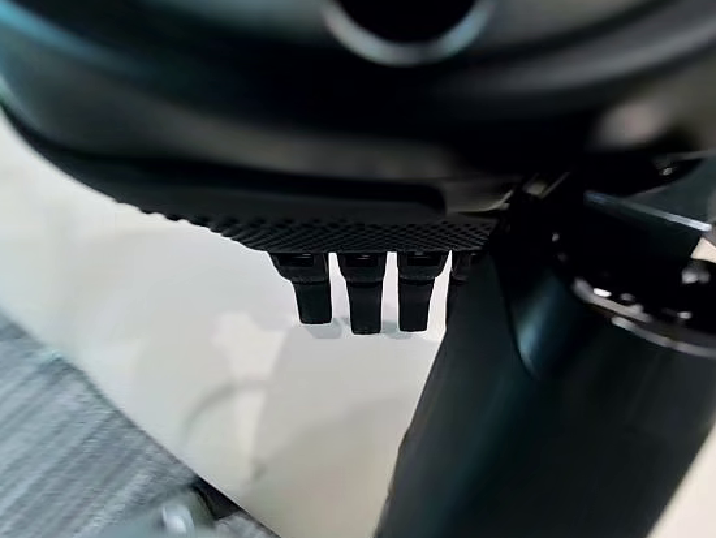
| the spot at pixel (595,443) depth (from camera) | 0.062 m |
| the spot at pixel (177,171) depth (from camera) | 0.067 m |
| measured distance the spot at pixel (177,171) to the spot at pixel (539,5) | 0.056 m |
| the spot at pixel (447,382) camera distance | 0.084 m |
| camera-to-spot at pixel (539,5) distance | 0.045 m |
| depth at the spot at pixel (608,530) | 0.065 m |
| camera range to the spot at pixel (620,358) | 0.056 m |
